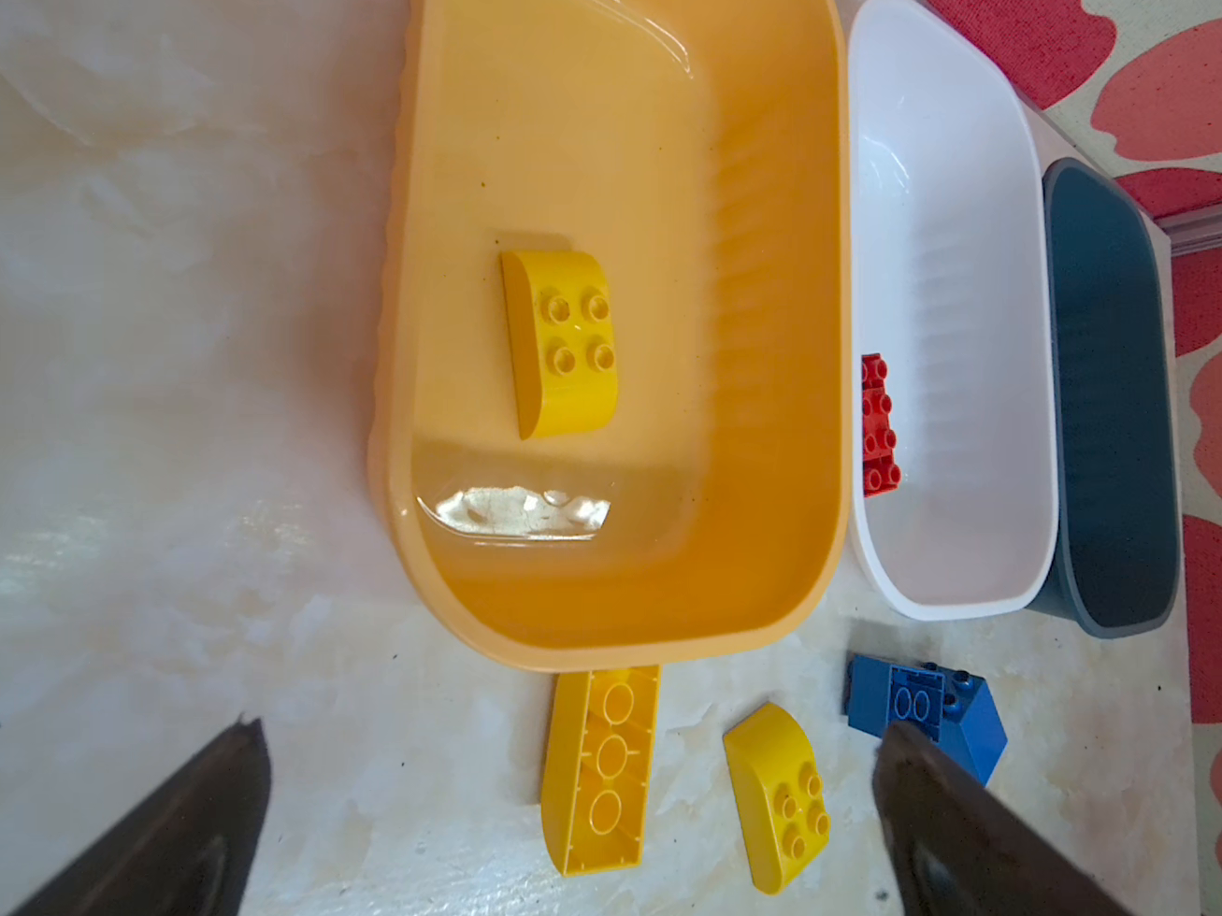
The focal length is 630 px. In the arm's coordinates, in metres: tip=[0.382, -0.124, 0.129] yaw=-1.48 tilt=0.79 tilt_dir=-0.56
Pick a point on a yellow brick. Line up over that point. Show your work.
Yellow brick: pixel (560, 315)
Spot straight below the gripper: (364, 618)
Error right in the image: about 0.056 m
Error up in the image: about 0.091 m
Image right, in the arm's axes = (cos(yaw), sin(yaw)) = (cos(-1.48), sin(-1.48)) = (0.091, -0.996)
Image up, in the arm's axes = (-sin(yaw), cos(yaw)) = (0.996, 0.091)
Move = error right * image right + error up * image up = 0.056 * (0.091, -0.996) + 0.091 * (0.996, 0.091) = (0.096, -0.047) m
Goal = tip + move = (0.382, -0.124) + (0.096, -0.047) = (0.478, -0.171) m
Length of the move = sqrt(0.096^2 + (-0.047)^2) = 0.107 m
Lined up already (within 0.02 m)? 0.107 >= 0.02, so no
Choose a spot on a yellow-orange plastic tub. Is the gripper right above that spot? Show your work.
Yellow-orange plastic tub: pixel (623, 81)
Spot straight below the gripper: (364, 618)
Error right in the image: about 0.096 m
Error up in the image: about 0.194 m
Image right, in the arm's axes = (cos(yaw), sin(yaw)) = (cos(-1.48), sin(-1.48)) = (0.091, -0.996)
Image up, in the arm's axes = (-sin(yaw), cos(yaw)) = (0.996, 0.091)
Move = error right * image right + error up * image up = 0.096 * (0.091, -0.996) + 0.194 * (0.996, 0.091) = (0.202, -0.078) m
Goal = tip + move = (0.382, -0.124) + (0.202, -0.078) = (0.584, -0.202) m
Length of the move = sqrt(0.202^2 + (-0.078)^2) = 0.217 m
Lined up (within 0.02 m)? 0.217 >= 0.02, so no
